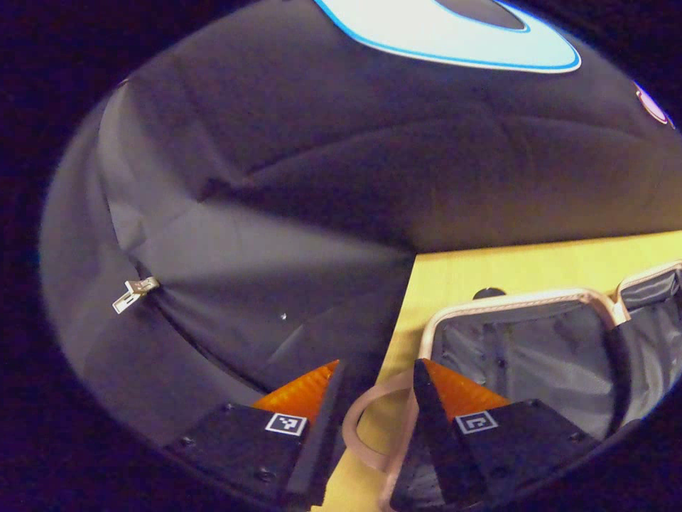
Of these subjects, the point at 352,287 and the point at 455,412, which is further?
the point at 352,287

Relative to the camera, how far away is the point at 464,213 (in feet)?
0.963

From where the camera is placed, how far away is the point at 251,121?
23.2cm

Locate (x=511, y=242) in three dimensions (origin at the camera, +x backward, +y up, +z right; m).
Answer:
(-0.306, 0.027, 0.281)

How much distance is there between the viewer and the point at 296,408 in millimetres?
75

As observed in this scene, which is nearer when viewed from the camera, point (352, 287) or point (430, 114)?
point (430, 114)

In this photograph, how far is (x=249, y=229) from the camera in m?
0.365

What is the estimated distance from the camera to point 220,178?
32.2 cm

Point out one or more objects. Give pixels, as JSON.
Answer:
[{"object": "open suitcase", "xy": [535, 348]}]

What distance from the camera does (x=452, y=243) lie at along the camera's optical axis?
1.175 ft

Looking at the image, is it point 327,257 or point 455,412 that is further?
point 327,257

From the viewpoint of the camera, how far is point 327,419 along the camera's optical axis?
0.219 ft

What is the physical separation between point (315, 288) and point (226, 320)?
0.624ft

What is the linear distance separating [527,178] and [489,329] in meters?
0.219

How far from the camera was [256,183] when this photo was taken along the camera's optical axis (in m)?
0.323

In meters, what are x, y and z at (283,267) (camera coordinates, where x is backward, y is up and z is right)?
(-0.406, -0.023, -0.105)

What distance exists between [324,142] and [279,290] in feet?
0.980

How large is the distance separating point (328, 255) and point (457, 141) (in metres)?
0.298
